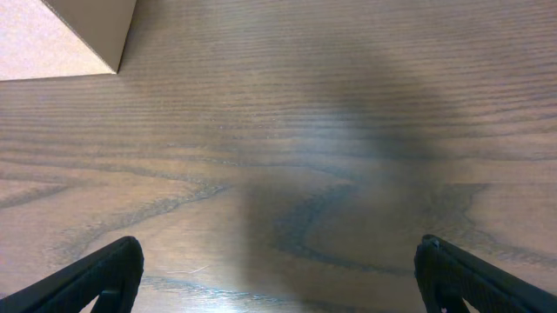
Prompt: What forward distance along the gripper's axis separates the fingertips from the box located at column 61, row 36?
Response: 14 cm.

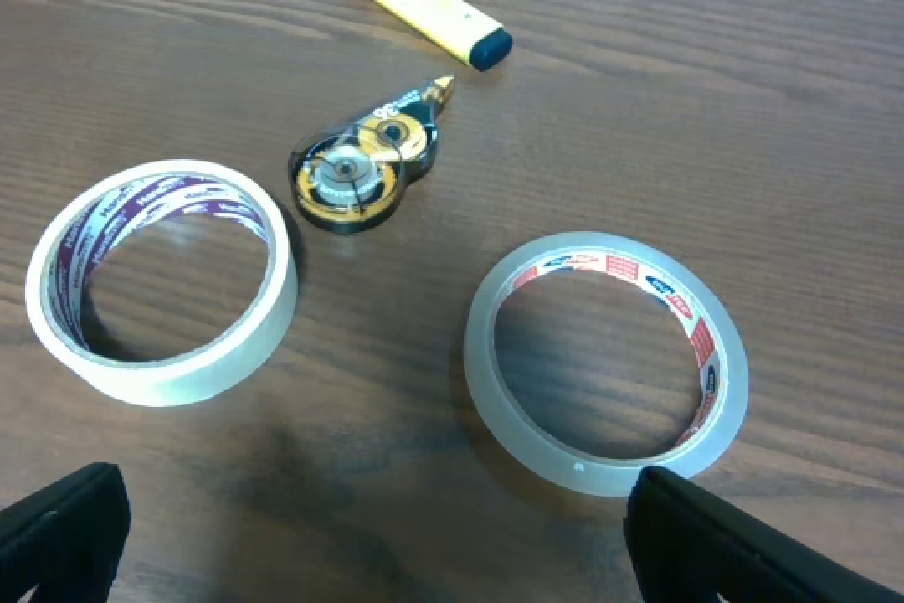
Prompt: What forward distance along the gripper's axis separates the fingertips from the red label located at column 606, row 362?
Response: 9 cm.

